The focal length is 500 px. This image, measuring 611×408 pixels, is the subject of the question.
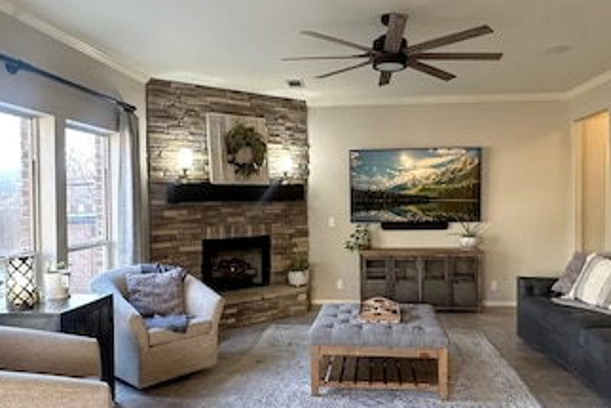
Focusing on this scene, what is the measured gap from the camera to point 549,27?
3.69 metres

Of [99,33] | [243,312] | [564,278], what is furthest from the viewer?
[243,312]

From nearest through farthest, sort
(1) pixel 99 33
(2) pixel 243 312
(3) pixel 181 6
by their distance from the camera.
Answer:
(3) pixel 181 6 < (1) pixel 99 33 < (2) pixel 243 312

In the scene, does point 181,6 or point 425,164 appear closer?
point 181,6

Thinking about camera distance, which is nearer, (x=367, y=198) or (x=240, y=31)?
(x=240, y=31)

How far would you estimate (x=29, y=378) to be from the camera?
211 cm

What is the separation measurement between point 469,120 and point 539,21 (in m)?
2.88

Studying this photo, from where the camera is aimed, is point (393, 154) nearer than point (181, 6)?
No

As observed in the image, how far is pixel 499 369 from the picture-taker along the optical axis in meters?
4.04

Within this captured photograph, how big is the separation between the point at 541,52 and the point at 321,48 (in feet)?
6.47

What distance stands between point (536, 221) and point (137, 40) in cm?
511

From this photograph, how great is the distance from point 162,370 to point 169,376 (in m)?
0.10

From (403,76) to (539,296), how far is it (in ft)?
8.60

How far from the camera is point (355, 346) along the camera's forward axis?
3.44m

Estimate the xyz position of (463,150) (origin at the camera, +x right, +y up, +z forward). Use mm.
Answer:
(2062, 688, 6334)

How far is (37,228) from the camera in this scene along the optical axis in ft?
13.2

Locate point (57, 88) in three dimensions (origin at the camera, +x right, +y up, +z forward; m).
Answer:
(-1.95, 0.92, 4.00)

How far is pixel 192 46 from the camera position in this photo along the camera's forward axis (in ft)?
14.1

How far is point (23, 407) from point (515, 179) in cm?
588

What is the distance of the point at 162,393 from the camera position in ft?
12.2

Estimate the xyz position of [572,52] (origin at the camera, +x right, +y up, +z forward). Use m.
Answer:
(2.40, 1.36, 4.36)

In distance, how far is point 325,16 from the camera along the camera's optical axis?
347 centimetres

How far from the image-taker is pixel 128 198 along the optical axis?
15.9ft
